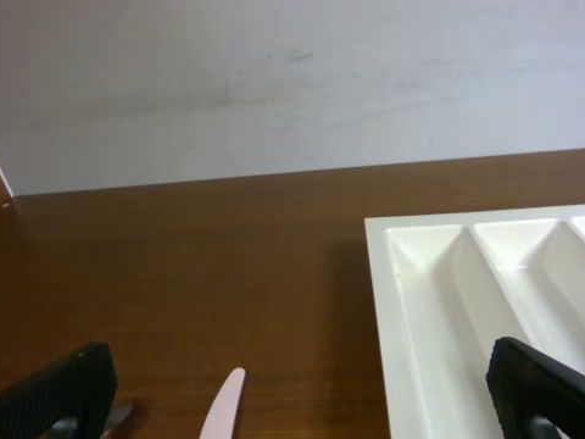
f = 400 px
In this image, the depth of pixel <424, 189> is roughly 51.8 centimeters.
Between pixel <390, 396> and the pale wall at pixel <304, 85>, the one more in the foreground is pixel <390, 396>.
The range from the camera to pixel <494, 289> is 29.5 centimeters.
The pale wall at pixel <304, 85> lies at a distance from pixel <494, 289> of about 38.6 centimeters.
